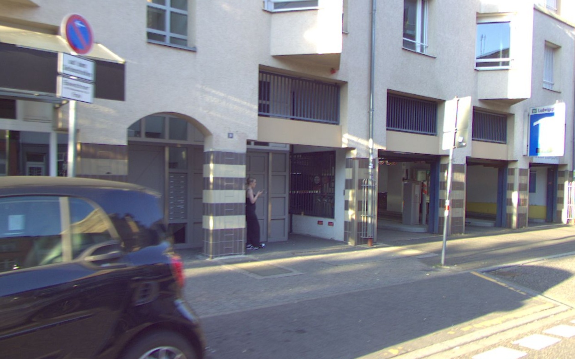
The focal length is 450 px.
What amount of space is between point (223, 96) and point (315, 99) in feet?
14.5

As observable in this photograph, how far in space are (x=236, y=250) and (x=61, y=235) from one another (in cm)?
638

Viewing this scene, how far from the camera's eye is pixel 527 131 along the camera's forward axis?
16.4 metres

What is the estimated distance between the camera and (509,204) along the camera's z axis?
16471 mm

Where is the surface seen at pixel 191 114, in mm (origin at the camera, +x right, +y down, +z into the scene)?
(-1790, -1163, 8221)

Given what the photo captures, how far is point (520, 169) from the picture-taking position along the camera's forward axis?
639 inches

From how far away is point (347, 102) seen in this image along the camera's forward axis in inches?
430

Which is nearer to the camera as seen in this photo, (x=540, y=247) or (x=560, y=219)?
(x=540, y=247)

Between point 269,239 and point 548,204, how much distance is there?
1381 centimetres

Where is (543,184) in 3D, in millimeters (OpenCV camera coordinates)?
(10290, 204, 19787)

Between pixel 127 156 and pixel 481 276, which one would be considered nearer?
pixel 481 276

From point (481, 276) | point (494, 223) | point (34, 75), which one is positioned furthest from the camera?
point (494, 223)

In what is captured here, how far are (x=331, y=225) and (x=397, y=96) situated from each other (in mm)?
3727

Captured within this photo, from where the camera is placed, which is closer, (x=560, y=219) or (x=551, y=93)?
(x=551, y=93)

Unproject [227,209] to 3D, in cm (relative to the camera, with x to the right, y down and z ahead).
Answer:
(-121, 57, 875)

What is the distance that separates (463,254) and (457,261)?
1391 mm

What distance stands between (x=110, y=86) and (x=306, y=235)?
766cm

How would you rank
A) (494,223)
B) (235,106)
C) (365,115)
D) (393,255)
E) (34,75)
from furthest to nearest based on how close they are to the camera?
(494,223) > (365,115) > (393,255) > (235,106) > (34,75)

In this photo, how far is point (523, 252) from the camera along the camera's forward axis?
10.9 metres

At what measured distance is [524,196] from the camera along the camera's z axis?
16441mm

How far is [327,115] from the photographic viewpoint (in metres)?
12.2

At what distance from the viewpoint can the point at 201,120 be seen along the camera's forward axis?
27.5ft

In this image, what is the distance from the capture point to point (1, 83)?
508cm
